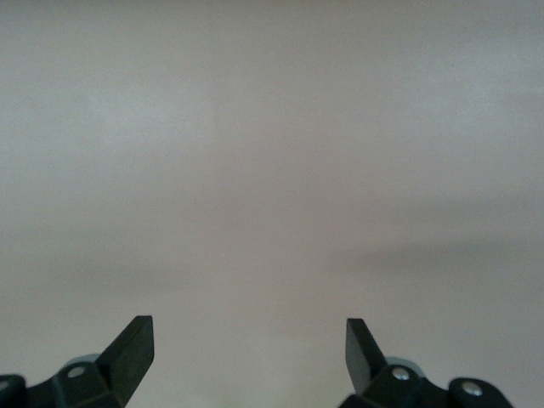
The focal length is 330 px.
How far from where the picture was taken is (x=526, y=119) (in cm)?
50.6

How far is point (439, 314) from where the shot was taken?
22.55 inches

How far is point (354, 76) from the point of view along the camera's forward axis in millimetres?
509

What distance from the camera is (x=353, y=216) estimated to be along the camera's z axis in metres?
0.550

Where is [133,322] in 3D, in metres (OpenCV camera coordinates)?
(-0.059, 0.050, 0.139)

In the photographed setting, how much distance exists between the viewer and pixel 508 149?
0.515 meters

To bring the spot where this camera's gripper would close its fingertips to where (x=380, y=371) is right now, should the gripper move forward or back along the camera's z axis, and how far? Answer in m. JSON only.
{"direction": "back", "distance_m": 0.055}

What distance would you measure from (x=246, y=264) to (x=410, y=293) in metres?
0.288

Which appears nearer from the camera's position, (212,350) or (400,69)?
(400,69)

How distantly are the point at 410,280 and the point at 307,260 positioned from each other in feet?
0.597

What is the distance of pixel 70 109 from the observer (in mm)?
542

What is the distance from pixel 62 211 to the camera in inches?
22.70

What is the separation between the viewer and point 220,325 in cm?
60.2

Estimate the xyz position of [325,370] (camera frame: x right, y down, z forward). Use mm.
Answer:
(95, 306, 607)

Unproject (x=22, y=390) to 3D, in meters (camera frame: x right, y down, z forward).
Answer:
(-0.080, 0.059, 0.105)

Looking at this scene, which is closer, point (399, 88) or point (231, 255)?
point (399, 88)

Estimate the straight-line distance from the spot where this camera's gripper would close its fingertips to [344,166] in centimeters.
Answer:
41.1

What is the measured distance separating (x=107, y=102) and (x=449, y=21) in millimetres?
547

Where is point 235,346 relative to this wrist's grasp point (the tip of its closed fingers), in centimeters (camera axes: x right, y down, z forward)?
(-6.2, 20.2, 44.5)

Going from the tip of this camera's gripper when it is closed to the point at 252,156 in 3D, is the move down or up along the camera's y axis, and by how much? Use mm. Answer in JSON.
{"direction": "up", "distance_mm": 139}

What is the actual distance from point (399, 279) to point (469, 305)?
0.131 metres

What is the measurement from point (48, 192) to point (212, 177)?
0.296 metres

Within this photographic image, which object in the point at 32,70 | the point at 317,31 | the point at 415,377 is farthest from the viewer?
the point at 32,70

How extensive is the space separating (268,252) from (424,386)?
47.3cm

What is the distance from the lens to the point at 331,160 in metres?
0.535

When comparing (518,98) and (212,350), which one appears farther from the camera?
(212,350)

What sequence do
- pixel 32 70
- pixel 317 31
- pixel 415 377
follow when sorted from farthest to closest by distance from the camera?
pixel 32 70 > pixel 317 31 > pixel 415 377
